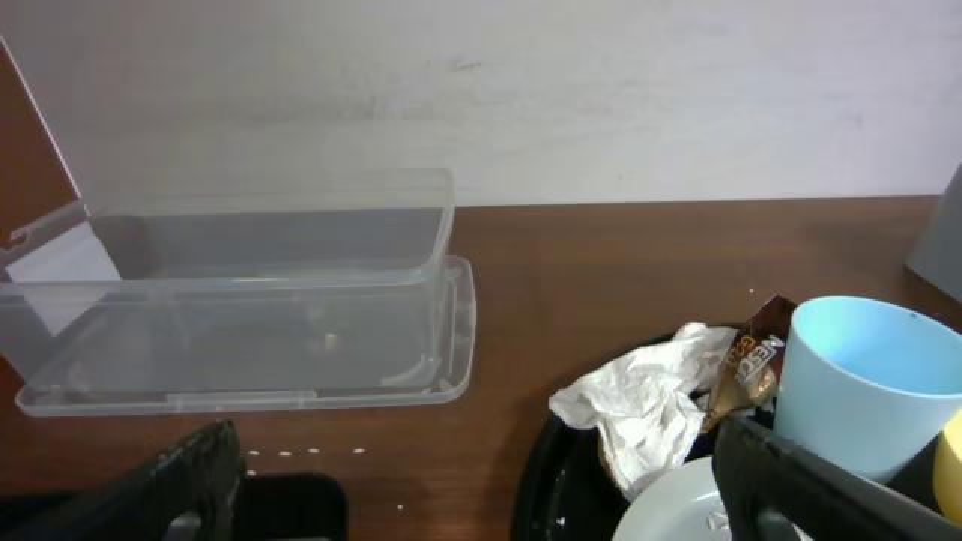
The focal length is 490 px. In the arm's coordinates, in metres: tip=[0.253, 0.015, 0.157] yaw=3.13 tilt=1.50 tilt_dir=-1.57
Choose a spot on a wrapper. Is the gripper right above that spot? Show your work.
Wrapper: pixel (647, 406)
Where the gripper would land: below the image
Error right in the image: about 0.087 m
Error up in the image: about 0.132 m
Image right, in the arm's axes = (cos(yaw), sin(yaw)) = (cos(3.13), sin(3.13)) = (-1.000, 0.012)
Image up, in the arm's axes = (-sin(yaw), cos(yaw)) = (-0.012, -1.000)
Move = error right * image right + error up * image up = 0.087 * (-1.000, 0.012) + 0.132 * (-0.012, -1.000) = (-0.089, -0.131) m
Target = tip + move = (0.253, 0.015) + (-0.089, -0.131) = (0.164, -0.116) m
Distance to move = sqrt((-0.089)^2 + (-0.131)^2) = 0.158 m
Lined up (within 0.02 m)? 0.158 >= 0.02, so no
